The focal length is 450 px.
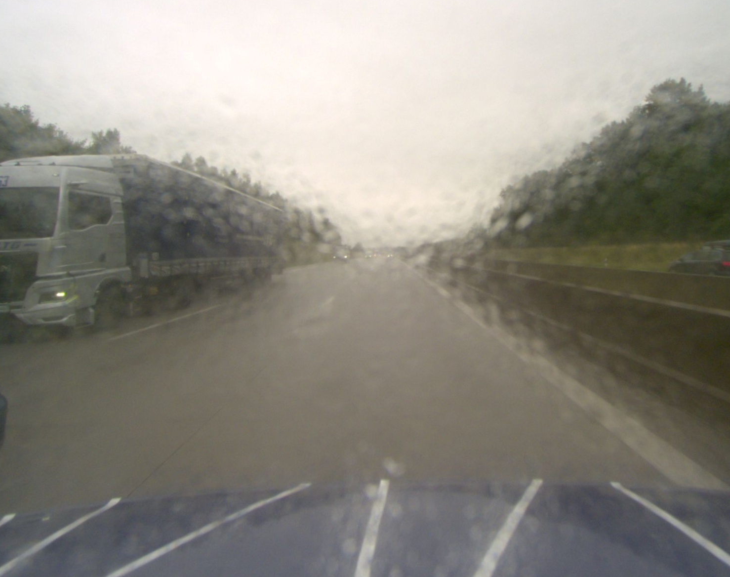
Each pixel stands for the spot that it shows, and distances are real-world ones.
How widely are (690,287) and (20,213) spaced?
13668 mm

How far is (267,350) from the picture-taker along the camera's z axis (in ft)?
25.9

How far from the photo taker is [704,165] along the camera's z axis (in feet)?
172

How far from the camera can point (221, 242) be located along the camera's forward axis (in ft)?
53.0

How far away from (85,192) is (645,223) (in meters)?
76.5

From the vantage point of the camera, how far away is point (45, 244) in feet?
28.2

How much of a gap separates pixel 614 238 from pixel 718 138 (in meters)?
22.4

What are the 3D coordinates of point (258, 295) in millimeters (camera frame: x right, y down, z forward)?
(-4140, 221, 17808)

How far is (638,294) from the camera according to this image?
993 centimetres

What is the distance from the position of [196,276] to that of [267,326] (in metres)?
4.78

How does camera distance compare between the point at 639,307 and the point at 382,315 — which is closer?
the point at 639,307

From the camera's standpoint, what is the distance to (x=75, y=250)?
8896mm

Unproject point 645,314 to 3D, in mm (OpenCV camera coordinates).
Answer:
(6035, 549, 9457)

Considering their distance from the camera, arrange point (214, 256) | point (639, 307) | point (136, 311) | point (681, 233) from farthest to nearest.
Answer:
point (681, 233), point (214, 256), point (136, 311), point (639, 307)

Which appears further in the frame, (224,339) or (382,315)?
(382,315)

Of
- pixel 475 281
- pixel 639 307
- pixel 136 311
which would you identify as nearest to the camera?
pixel 639 307

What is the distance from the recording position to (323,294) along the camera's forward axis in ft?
58.6

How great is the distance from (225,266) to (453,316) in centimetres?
898

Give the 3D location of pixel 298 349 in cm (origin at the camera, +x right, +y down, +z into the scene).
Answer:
(-114, 102, 796)

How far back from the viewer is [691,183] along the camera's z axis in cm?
5239

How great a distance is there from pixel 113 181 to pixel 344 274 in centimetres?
2139

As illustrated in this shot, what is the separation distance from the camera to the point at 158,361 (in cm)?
749

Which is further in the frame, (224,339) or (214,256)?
(214,256)
